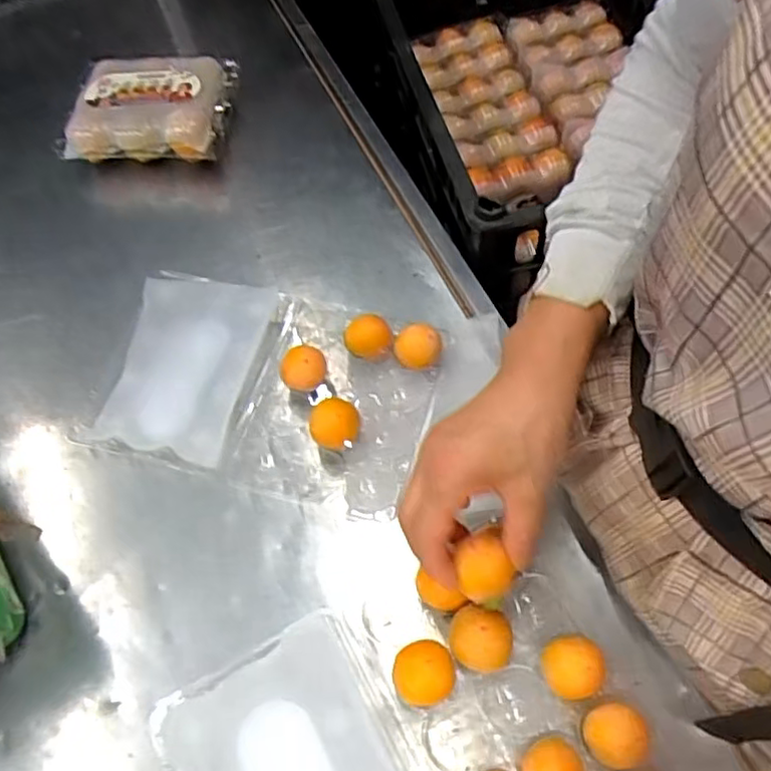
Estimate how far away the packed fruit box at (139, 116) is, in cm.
73.5
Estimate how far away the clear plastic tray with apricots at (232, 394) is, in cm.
57.9
